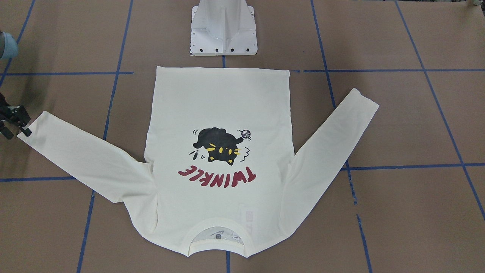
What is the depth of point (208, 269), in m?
0.721
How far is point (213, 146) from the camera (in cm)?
86.1
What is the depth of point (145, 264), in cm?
71.6
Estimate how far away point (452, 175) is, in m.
0.864
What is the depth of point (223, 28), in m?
0.973
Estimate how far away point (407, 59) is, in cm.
106.7
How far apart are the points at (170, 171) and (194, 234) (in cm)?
20.7
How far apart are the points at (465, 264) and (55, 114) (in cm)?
136.1
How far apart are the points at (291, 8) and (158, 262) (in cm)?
111.1
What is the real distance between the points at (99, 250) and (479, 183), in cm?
119.0
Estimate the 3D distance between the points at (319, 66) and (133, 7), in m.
0.823
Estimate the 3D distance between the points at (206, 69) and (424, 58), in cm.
89.0
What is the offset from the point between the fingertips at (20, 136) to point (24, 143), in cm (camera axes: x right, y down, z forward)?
0.4, 2.2, 1.3
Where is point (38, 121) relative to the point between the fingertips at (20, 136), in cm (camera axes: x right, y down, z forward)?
2.5, -4.9, 4.0
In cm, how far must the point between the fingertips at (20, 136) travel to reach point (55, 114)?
11.7
